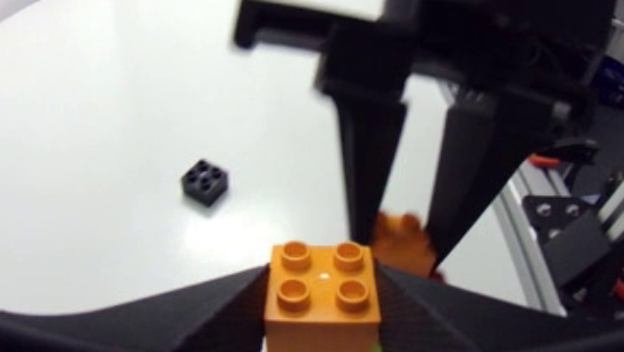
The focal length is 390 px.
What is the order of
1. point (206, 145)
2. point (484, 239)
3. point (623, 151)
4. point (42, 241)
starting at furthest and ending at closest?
point (623, 151), point (206, 145), point (484, 239), point (42, 241)

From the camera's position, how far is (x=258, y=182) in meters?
0.360

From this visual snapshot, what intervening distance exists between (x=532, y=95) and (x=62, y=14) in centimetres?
79.5

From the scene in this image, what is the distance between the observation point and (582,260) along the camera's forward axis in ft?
0.794

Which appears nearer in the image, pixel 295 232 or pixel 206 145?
pixel 295 232

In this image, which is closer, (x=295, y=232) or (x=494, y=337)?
(x=494, y=337)

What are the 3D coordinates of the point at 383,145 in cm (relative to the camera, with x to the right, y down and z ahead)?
(2.5, -1.1, 13.3)

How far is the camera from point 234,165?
37.2 centimetres

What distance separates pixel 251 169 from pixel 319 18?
0.256 m

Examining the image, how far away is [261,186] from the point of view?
35.7 centimetres

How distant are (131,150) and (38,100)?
0.192 meters

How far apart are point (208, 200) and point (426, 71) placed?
0.235 m

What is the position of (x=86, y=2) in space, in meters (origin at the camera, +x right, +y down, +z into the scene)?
(-0.464, -0.352, 0.644)

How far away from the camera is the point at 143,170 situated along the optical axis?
0.353 metres

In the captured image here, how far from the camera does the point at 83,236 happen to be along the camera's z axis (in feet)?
0.958

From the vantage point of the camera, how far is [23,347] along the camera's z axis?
0.127ft

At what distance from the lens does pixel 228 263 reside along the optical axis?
0.975ft

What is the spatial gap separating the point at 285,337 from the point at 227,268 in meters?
0.201

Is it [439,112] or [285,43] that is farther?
[439,112]

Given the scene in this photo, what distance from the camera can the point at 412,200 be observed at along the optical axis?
367mm

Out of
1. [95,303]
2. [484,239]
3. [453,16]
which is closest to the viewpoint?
[453,16]

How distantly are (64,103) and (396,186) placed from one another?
16.06 inches

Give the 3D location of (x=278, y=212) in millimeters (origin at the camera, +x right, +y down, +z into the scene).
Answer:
(-29, 31, 339)
